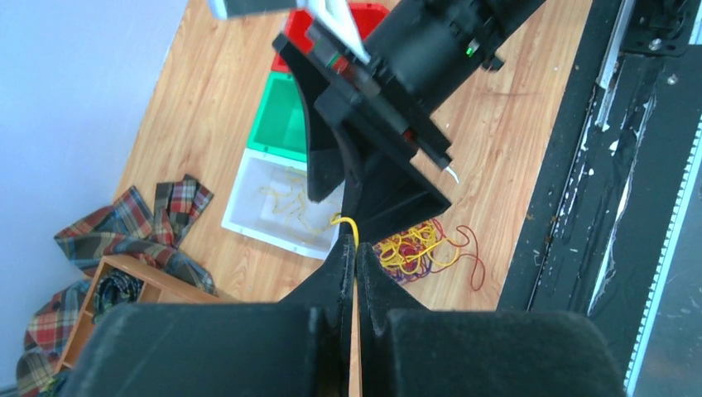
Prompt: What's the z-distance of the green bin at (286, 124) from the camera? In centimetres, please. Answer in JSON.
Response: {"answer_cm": 58.7}

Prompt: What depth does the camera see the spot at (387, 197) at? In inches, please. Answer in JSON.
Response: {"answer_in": 8.0}

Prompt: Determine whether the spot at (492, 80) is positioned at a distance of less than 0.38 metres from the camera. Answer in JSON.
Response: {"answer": false}

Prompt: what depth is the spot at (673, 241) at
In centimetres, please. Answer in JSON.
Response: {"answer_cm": 42.4}

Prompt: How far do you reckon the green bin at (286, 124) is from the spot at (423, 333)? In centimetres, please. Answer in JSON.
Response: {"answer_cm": 58.4}

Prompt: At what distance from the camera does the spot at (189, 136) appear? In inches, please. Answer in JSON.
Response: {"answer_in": 25.7}

